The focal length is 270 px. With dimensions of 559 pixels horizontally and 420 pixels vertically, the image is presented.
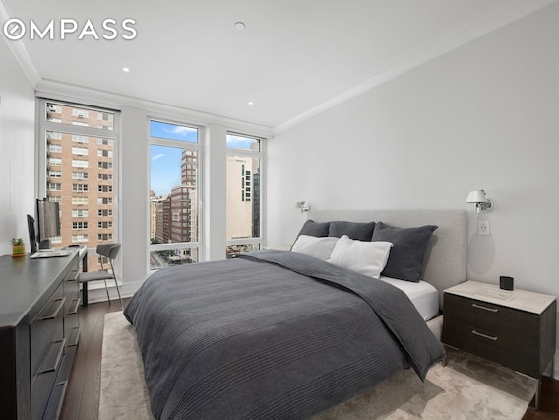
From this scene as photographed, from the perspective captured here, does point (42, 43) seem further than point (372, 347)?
Yes

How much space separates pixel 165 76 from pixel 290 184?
2.51 meters

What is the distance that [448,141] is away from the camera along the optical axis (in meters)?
2.65

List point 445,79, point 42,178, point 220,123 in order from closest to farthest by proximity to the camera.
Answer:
point 445,79
point 42,178
point 220,123

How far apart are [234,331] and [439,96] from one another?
2.87 meters

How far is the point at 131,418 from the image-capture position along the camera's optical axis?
62.1 inches

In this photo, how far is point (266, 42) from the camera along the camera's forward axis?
2627mm

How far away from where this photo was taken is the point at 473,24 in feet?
7.83

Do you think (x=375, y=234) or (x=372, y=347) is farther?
(x=375, y=234)

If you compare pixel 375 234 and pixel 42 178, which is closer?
pixel 375 234

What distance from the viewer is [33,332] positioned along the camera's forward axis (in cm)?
112

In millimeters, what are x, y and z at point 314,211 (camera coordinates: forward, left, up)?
(4161, -534, -23)

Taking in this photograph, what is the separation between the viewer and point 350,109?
12.0ft

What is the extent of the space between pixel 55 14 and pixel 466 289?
4.08m

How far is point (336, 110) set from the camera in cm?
390

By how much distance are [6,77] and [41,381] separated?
2.69 meters

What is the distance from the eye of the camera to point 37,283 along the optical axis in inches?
55.7

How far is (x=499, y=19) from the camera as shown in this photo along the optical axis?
2273mm

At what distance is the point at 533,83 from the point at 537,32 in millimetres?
385

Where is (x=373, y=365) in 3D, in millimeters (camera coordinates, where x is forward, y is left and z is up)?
(1542, -533, -882)

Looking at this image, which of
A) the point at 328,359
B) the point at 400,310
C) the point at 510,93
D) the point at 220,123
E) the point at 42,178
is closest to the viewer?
the point at 328,359

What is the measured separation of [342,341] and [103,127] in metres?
4.31

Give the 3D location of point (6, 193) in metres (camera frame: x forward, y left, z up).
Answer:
(2.40, 2.47, 0.15)
